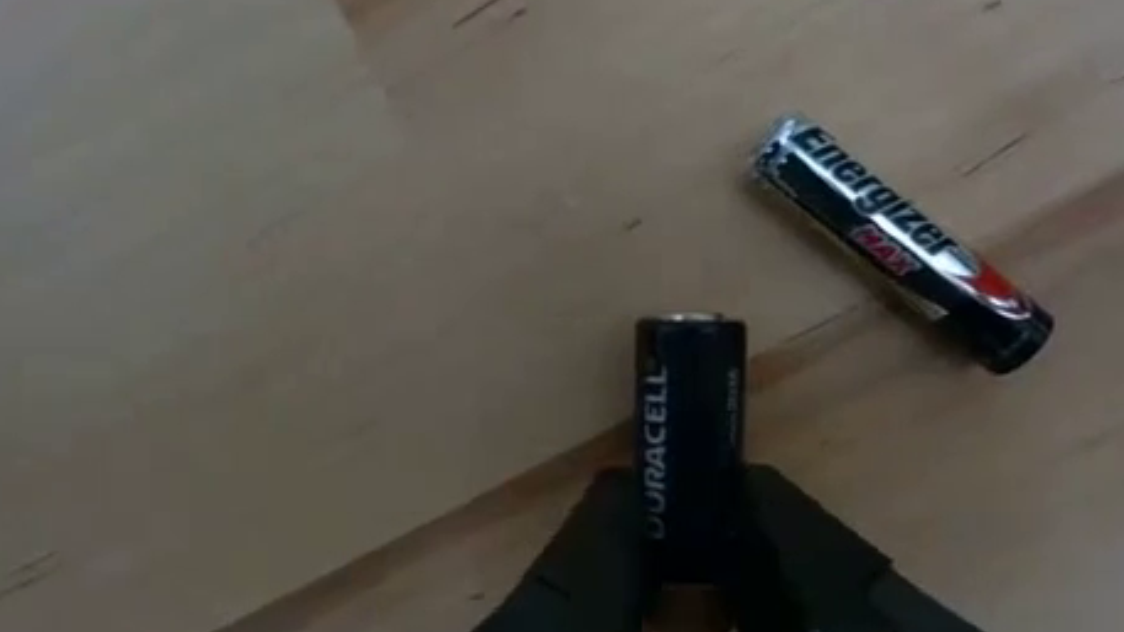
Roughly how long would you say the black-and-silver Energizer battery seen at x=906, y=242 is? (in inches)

about 1.7 in

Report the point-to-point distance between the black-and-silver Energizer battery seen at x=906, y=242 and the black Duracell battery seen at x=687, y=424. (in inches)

about 1.4 in

